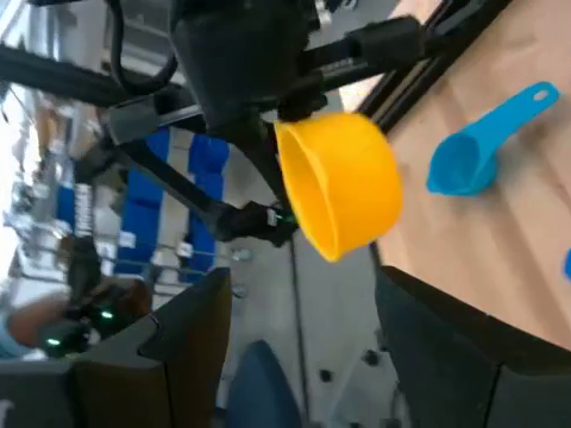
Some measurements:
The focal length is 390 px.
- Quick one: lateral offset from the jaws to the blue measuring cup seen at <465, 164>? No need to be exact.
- Right 8 inches
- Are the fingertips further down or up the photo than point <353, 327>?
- Up
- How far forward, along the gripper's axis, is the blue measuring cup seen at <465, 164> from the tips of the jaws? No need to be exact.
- 11 inches
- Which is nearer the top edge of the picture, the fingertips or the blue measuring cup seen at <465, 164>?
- The blue measuring cup seen at <465, 164>
